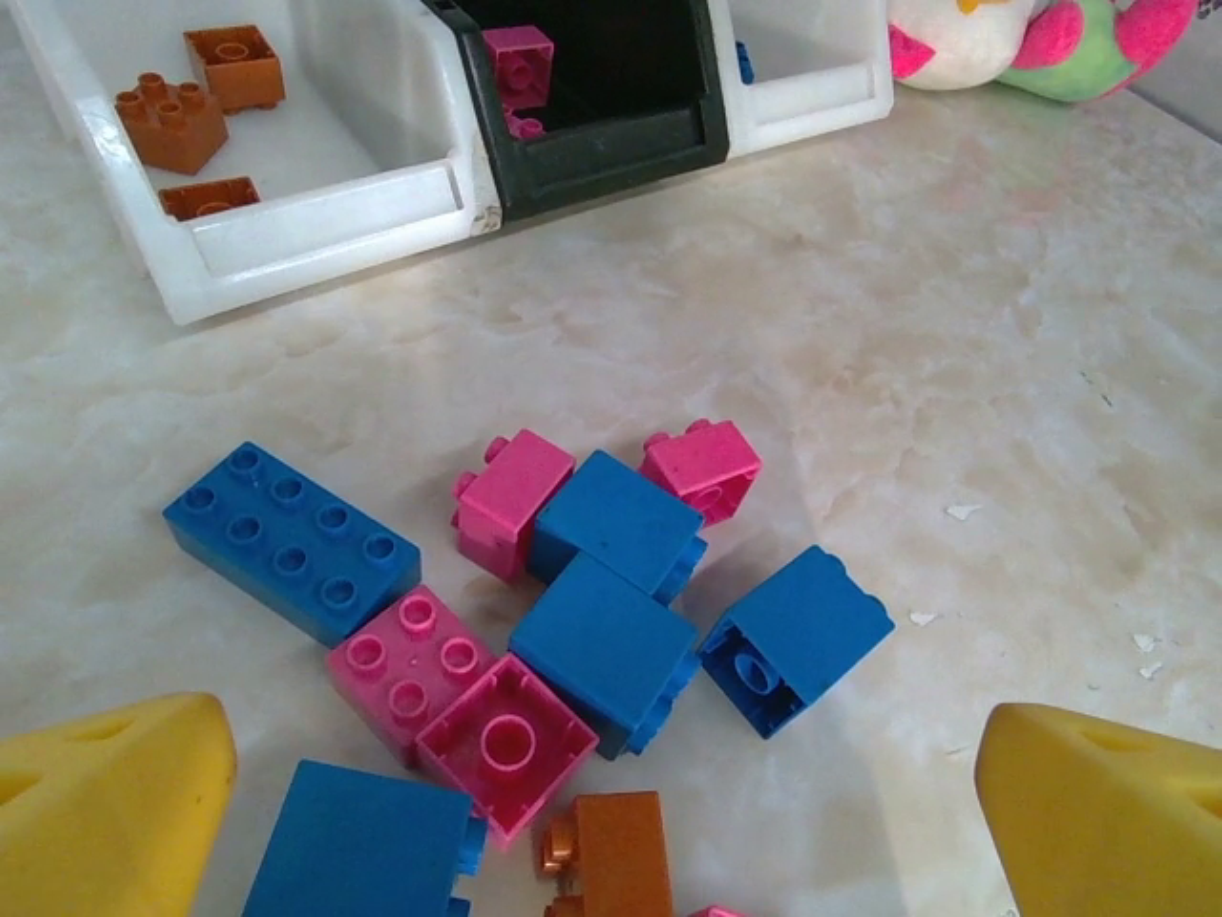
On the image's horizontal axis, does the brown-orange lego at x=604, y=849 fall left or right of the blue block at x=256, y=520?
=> right
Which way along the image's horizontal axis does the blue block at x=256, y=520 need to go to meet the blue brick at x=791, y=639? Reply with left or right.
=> right
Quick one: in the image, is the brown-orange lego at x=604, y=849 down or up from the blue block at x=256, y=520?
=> down
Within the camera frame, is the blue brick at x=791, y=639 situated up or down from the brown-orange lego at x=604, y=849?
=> up
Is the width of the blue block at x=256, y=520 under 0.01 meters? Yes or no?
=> no
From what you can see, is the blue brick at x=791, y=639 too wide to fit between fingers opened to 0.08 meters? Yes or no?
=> no
